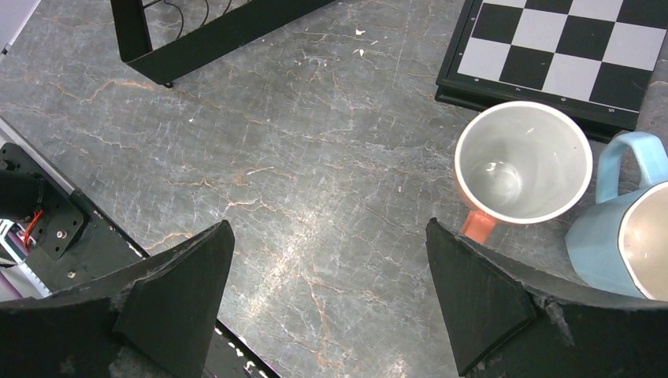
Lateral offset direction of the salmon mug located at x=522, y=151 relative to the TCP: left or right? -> Right
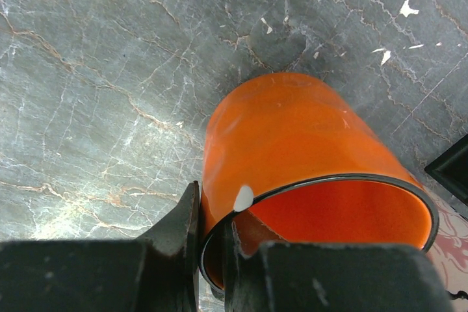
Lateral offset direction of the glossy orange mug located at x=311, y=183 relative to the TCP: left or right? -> Right
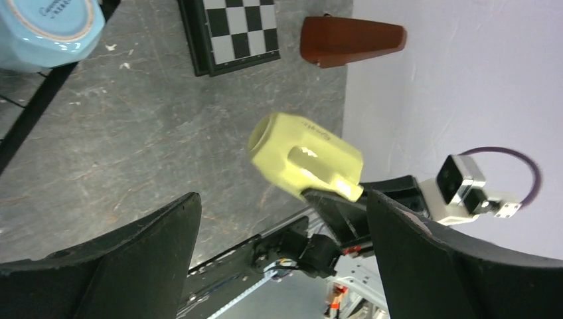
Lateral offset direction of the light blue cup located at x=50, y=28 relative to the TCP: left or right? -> Left
